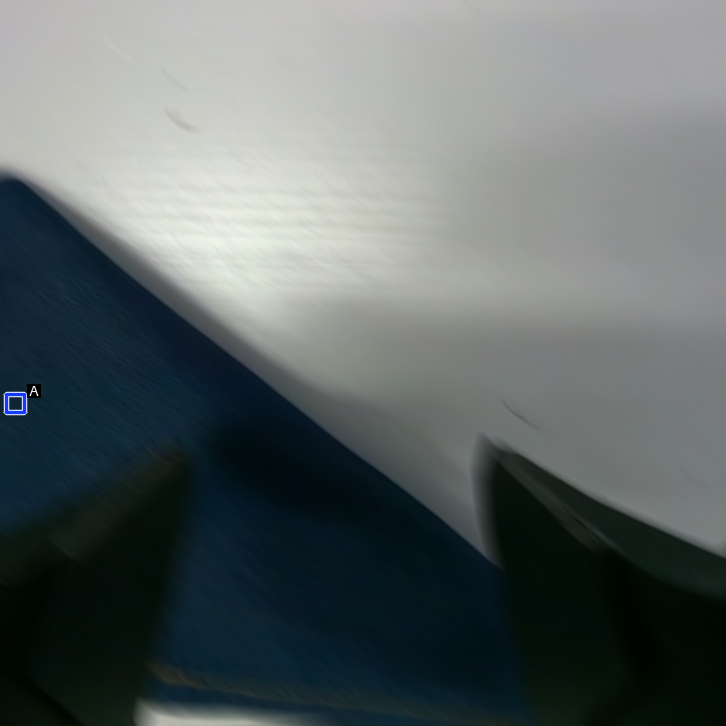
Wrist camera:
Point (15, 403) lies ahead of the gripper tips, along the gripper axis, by 0.035 m.
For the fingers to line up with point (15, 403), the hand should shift 0.097 m left.
